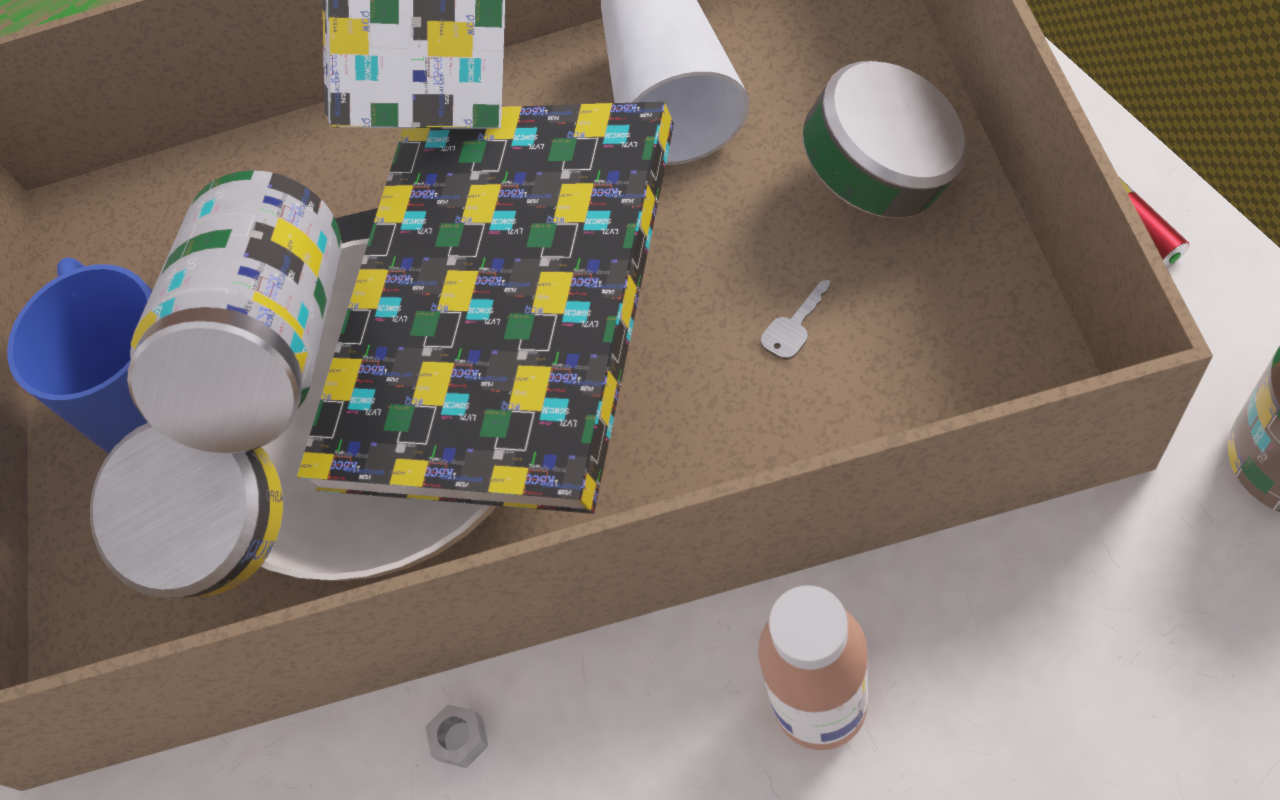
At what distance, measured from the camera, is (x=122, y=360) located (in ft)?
2.448

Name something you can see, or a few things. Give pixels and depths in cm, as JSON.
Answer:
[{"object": "nut", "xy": [442, 728], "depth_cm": 62.5}, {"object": "jar", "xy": [237, 314], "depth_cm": 54.4}]

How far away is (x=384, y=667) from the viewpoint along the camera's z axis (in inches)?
24.43

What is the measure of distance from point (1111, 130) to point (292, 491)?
1.651 ft

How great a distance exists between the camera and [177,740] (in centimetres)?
64.2

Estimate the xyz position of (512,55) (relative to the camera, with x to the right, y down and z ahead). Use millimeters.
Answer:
(-82, -223, 821)

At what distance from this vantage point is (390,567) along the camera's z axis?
23.79 inches

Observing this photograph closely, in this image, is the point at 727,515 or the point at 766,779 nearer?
the point at 727,515

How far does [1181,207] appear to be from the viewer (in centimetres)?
69.7

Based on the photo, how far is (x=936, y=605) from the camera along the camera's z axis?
2.038ft

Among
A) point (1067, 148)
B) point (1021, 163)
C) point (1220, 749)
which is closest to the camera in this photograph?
point (1220, 749)

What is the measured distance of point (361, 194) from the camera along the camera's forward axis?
790mm

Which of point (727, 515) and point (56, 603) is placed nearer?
point (727, 515)

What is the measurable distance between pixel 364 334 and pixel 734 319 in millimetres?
203

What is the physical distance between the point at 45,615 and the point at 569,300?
0.343 metres

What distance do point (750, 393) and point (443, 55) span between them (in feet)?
0.783

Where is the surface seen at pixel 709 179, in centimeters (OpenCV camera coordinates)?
(4.1, -13.1, 75.2)

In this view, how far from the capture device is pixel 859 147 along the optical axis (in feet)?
2.140
